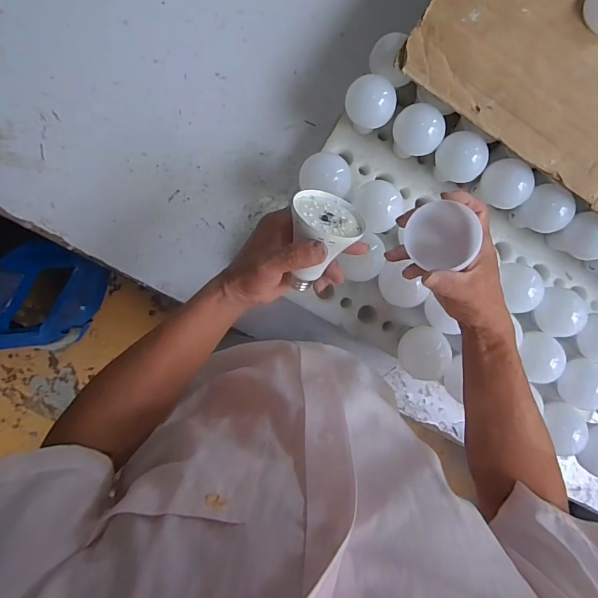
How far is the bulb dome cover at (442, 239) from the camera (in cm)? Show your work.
Endpoints: (403, 235), (482, 235)
Physical size ≈ 7.3 cm
Size in pixels = 482 - 403 = 79 px
Focal length ≈ 400 px
Depth = focal length × physical size / size in pixels = 400 × 7.3 / 79 = 37.0 cm
